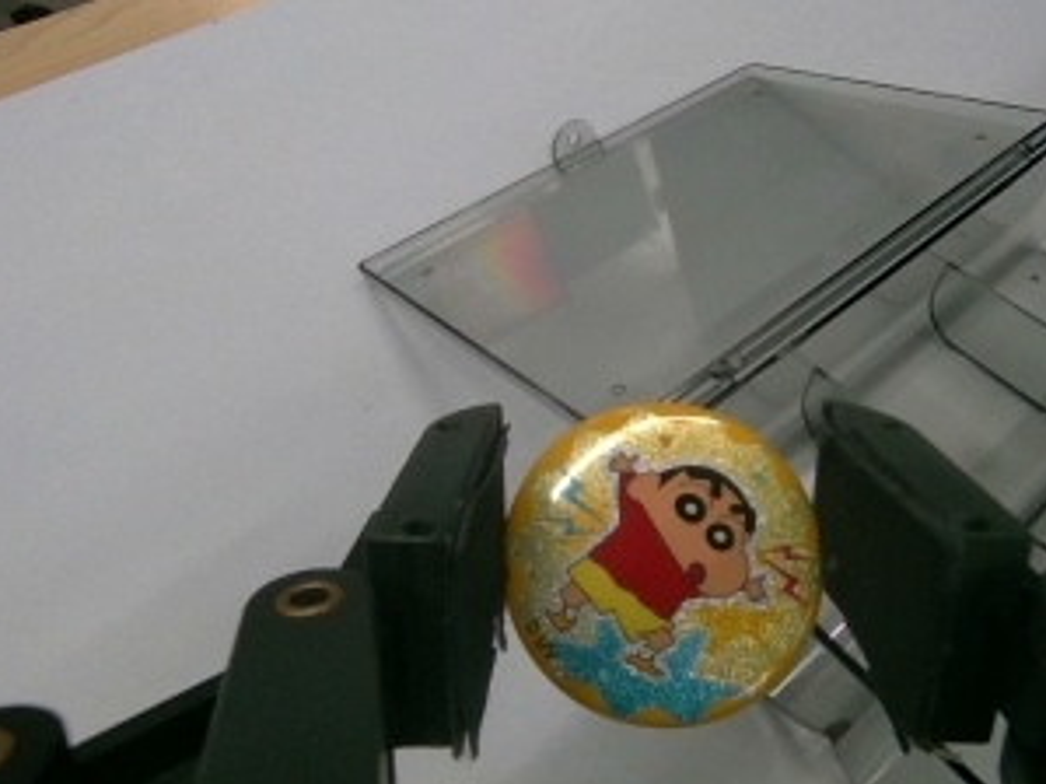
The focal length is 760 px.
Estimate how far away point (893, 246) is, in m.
0.18
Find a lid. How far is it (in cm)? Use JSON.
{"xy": [652, 264], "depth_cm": 24.5}
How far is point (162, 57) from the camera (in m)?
0.31
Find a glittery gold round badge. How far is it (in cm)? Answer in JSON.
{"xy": [662, 572], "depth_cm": 9.1}
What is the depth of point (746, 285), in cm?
24.0
